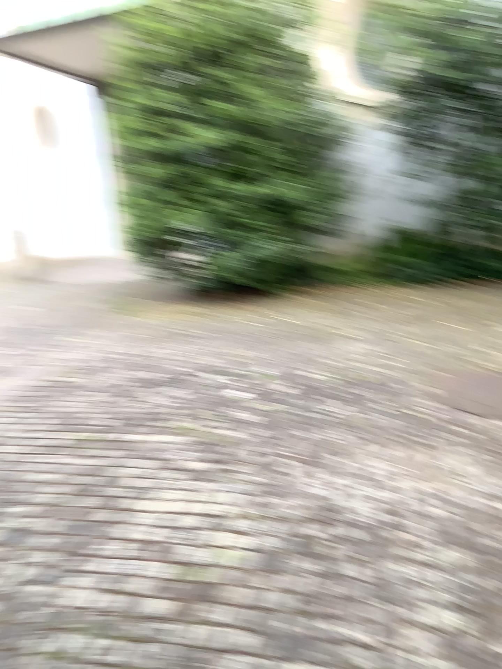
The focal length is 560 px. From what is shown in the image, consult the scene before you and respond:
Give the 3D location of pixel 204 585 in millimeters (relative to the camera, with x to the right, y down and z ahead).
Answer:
(-184, 967, 2129)

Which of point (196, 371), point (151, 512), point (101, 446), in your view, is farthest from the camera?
point (196, 371)

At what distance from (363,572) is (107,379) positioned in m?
3.19

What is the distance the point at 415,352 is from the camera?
187 inches

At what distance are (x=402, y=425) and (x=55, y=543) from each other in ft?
6.58

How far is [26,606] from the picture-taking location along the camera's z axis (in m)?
2.12

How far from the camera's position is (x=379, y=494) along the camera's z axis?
2.62 m

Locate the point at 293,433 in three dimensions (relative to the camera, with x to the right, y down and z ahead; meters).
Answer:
(0.25, 0.61, 3.38)

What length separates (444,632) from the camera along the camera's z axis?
1.79m

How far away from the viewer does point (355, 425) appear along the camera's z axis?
11.1ft

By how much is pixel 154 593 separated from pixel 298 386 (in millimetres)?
2248

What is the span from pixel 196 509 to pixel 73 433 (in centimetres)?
140

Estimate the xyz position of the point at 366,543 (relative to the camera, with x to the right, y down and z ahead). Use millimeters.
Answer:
(465, 860, 2270)

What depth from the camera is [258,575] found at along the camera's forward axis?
215 cm

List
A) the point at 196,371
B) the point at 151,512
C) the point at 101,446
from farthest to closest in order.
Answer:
the point at 196,371, the point at 101,446, the point at 151,512

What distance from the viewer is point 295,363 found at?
15.4 feet

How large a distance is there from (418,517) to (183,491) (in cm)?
115

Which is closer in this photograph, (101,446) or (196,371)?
(101,446)

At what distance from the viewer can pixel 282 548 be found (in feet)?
7.53

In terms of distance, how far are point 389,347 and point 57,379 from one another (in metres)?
2.95

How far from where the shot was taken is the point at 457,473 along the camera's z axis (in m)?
2.74
